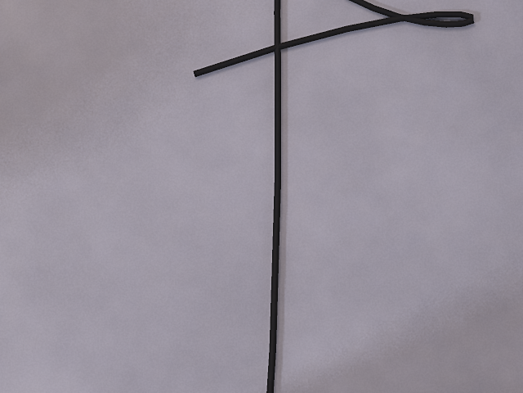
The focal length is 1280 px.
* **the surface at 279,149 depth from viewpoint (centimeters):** 58.5
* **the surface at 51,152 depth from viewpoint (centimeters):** 58.3
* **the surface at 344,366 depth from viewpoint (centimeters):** 56.3
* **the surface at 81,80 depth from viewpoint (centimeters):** 59.3
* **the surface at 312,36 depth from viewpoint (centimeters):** 60.0
